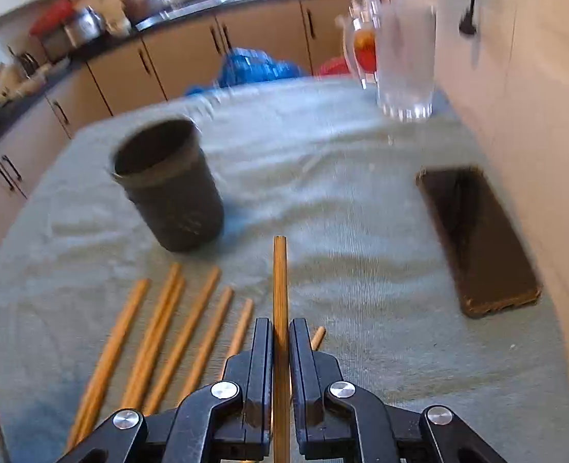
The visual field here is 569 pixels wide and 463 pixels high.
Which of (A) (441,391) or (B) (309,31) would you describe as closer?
(A) (441,391)

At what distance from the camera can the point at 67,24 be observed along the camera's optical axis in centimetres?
101.3

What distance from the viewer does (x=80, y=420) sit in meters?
0.181

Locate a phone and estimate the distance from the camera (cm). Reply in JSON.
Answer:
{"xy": [479, 240], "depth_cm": 23.5}

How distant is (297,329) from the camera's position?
107mm

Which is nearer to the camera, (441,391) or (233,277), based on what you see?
(441,391)

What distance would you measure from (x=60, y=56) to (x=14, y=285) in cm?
150.9

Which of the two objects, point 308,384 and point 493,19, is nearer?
point 308,384

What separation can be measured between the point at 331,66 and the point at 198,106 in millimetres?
490

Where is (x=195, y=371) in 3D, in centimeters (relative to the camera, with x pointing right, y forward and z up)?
(-6.4, 20.4, -10.0)

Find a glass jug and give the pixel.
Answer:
[404,60]

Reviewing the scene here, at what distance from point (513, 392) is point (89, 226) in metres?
0.458

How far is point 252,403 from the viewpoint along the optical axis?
71mm

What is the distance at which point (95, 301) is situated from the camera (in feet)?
0.862

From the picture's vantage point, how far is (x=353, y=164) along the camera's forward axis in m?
0.331

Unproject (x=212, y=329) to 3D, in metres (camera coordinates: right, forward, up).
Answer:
(-0.054, 0.228, -0.074)

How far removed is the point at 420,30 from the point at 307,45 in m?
1.088

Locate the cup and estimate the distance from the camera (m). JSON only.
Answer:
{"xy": [168, 189], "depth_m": 0.228}

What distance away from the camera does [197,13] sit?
43.09 inches

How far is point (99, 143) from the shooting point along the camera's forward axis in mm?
489
